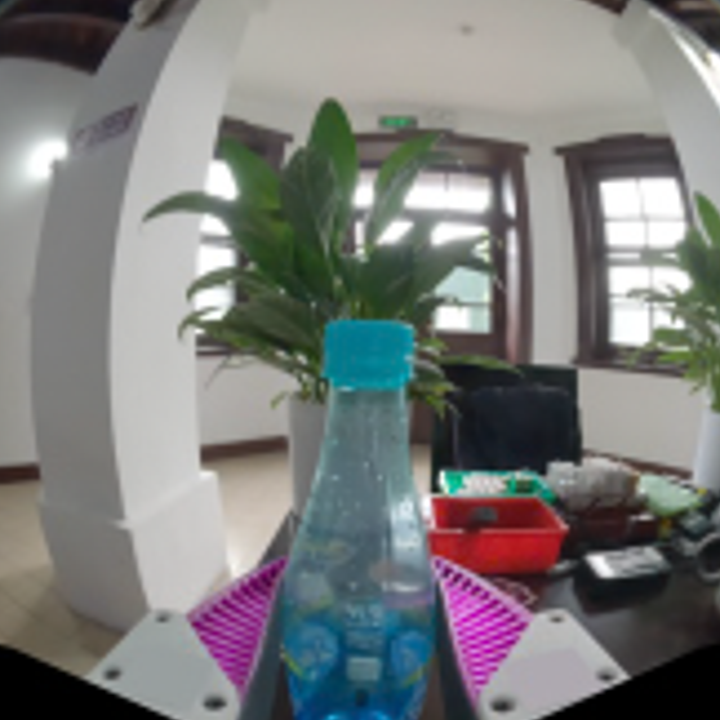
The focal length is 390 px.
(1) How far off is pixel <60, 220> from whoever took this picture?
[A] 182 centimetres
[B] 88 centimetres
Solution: [B]
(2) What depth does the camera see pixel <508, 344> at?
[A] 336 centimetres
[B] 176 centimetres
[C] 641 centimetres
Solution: [A]
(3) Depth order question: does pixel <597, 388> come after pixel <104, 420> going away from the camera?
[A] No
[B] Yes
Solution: [B]
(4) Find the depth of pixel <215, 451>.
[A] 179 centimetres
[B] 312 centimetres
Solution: [B]
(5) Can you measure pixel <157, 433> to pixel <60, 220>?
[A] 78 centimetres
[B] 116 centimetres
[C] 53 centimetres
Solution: [A]
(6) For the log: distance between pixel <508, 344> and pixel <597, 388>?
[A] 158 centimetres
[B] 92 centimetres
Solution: [B]
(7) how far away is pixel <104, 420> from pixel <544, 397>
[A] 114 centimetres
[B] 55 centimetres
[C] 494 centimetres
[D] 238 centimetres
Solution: [A]
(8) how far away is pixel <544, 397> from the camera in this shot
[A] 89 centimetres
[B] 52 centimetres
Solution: [A]
